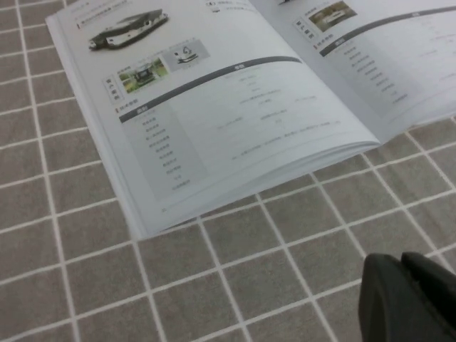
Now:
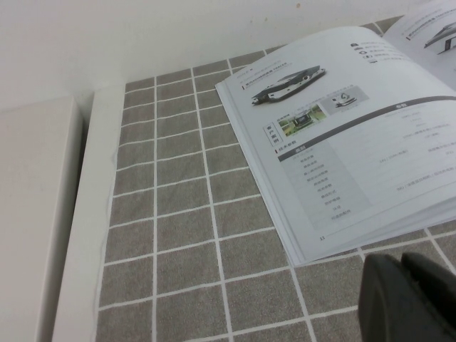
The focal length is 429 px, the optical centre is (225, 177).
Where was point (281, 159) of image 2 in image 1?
[122, 120]
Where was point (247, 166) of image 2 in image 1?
[86, 126]
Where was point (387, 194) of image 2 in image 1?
[224, 163]
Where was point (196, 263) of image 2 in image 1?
[32, 244]
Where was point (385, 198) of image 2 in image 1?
[221, 167]
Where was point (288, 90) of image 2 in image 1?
[129, 37]
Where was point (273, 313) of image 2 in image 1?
[116, 291]
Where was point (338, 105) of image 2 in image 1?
[180, 60]
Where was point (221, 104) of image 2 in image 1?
[53, 45]
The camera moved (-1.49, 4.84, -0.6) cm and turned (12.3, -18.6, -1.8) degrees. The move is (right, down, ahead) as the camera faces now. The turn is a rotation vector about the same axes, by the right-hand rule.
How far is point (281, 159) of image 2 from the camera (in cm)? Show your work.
Match in image 1: (122, 120)
Lens distortion: small
With the camera's turn undone = (122, 120) rotated by (-12.3, 18.6, 1.8) degrees = (264, 213)
Parallax in y = 213 − 159 = 54 px
Pixels from centre = 213 − 177 = 36 px
Depth = (focal length × move down − pixels from centre × move ahead) ÷ parallax = (429 × 4.84 − 36 × (-0.6)) ÷ 54 = (2076.36 − (-21.6)) ÷ 54 = 2097.96 ÷ 54 = 38.9 cm
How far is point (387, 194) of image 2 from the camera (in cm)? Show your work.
Match in image 1: (224, 163)
Lens distortion: small
With the camera's turn undone = (224, 163) rotated by (-12.3, 18.6, 1.8) degrees = (369, 261)
Parallax in y = 261 − 194 = 67 px
Pixels from centre = 261 − 177 = 84 px
Depth = (focal length × move down − pixels from centre × move ahead) ÷ parallax = (429 × 4.84 − 84 × (-0.6)) ÷ 67 = (2076.36 − (-50.4)) ÷ 67 = 2126.76 ÷ 67 = 31.7 cm
